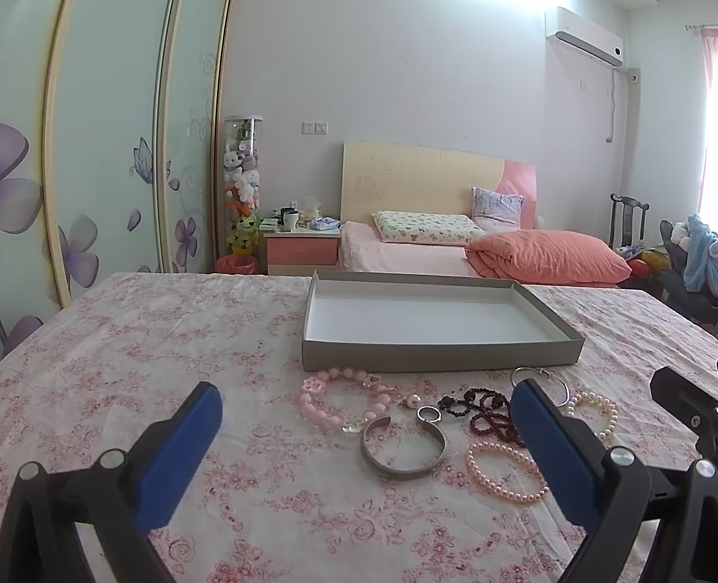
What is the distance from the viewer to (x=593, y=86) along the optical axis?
7.125 ft

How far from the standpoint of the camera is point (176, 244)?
5.351 ft

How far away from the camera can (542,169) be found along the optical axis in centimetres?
242.3

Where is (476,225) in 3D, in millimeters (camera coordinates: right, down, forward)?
(753, -424, 2132)

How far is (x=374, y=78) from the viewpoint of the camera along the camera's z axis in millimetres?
2073

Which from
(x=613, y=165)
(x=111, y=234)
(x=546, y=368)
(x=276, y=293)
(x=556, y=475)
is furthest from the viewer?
(x=613, y=165)

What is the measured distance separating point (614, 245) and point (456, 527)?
298.9 cm

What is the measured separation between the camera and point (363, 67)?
2.036 meters

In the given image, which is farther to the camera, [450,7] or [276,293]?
[450,7]

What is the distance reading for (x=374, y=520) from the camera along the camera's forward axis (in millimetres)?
187

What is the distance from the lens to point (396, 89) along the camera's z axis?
211.5cm

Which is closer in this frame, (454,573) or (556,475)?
(556,475)

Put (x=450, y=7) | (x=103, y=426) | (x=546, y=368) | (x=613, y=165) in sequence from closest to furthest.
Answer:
(x=103, y=426) → (x=546, y=368) → (x=450, y=7) → (x=613, y=165)

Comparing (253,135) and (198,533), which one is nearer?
(198,533)

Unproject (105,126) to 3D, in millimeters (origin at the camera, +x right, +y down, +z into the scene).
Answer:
(-892, -572, 876)

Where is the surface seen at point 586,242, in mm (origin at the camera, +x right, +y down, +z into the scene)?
(1063, -227, 1373)

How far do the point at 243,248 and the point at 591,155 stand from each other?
9.719ft

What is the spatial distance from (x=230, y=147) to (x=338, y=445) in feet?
7.056

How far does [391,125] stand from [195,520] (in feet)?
7.992

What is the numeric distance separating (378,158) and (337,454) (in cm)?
223.5

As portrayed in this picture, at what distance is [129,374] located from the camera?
0.963 feet

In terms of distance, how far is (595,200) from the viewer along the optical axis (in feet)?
8.429

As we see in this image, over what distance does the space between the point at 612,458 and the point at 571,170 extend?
10.334 feet
